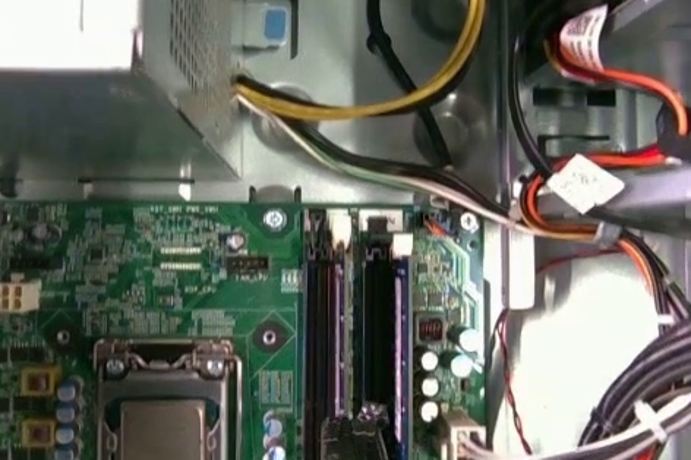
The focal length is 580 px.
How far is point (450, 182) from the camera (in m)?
0.213
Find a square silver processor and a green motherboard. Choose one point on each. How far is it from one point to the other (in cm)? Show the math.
Square silver processor: at (163, 432), depth ~ 20.5 cm
Green motherboard: at (75, 364), depth ~ 21.0 cm
Offset in the image plane ~ 4.1 cm
Depth offset = 21.0 - 20.5 = 0.5 cm
Total distance = sqrt(offset in the image plane**2 + depth offset**2) = sqrt(4.1**2 + 0.5**2) = 4.1 cm
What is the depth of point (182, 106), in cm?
10.5
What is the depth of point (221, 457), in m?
0.207
